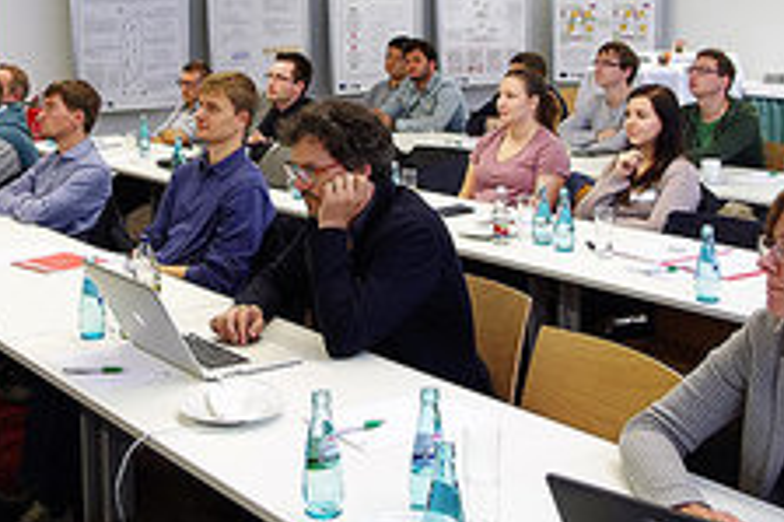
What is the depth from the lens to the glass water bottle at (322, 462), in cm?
203.1
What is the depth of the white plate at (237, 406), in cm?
252.1
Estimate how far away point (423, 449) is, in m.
2.107
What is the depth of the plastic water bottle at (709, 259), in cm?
349.0
